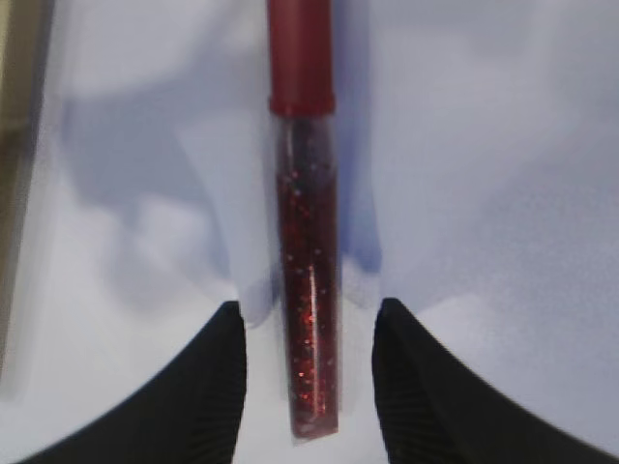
wrist-cam gripper alignment to the red glitter glue tube at [307, 243] (cm; count right and up as positive)	(0.0, 2.3)
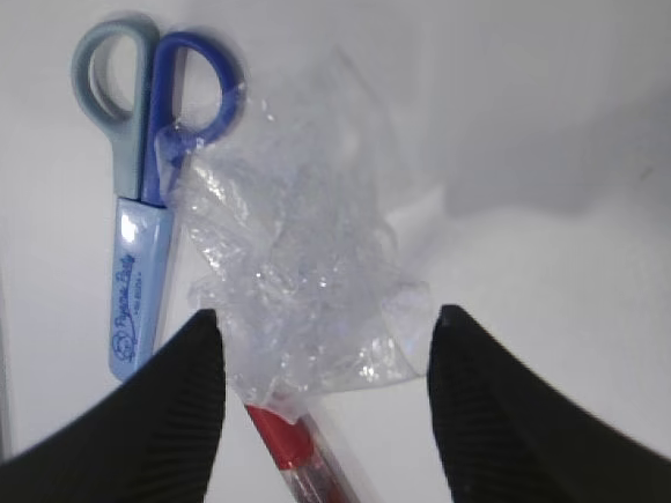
wrist-cam gripper alignment to the red glue at [297, 457] (cm; count right and up as positive)	(-0.8, -7.8)
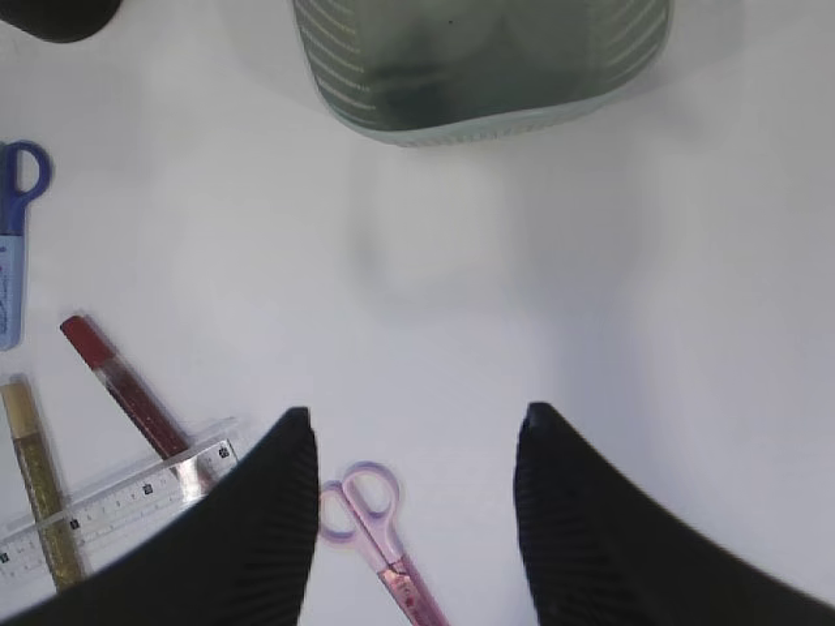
wrist-cam gripper alignment to the pink scissors at [371, 527] (cm; positive means right and up)	(-2.1, -19.6)
